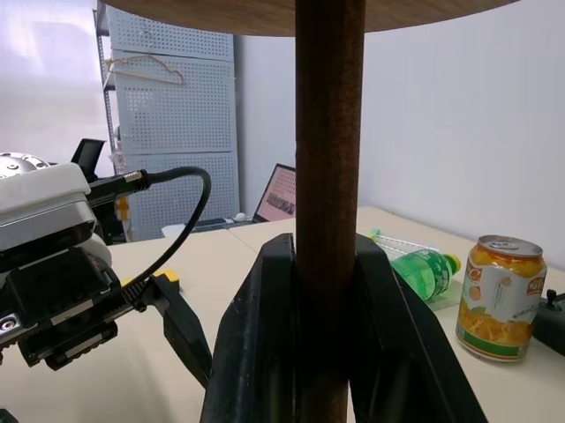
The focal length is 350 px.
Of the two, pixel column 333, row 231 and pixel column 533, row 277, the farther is pixel column 533, row 277.
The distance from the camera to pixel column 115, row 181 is 17.8 centimetres.
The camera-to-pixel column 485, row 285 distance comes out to 32.5 centimetres.
